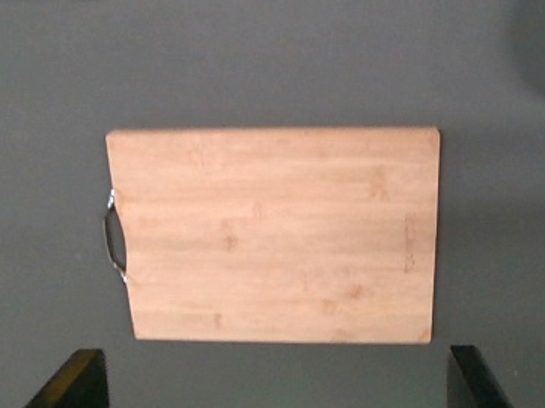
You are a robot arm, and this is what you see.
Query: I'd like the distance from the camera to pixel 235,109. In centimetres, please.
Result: Approx. 57.7 centimetres.
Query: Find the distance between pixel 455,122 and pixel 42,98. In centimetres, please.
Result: Approx. 41.3 centimetres.
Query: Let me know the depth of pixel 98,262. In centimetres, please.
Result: Approx. 66.1 centimetres.
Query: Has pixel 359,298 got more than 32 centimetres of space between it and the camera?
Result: Yes.
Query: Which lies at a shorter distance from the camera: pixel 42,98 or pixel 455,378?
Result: Pixel 455,378.
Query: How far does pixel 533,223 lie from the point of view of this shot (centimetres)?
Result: Approx. 58.1 centimetres.
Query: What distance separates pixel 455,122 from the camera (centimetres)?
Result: Approx. 55.4 centimetres.
